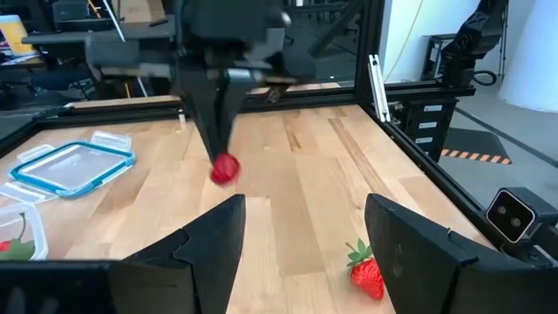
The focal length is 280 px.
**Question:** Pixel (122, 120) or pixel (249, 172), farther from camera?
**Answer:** pixel (122, 120)

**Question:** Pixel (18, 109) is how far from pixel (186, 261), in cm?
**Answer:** 412.8

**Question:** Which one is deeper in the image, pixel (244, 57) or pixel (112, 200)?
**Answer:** pixel (112, 200)

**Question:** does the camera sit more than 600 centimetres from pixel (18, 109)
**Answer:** no

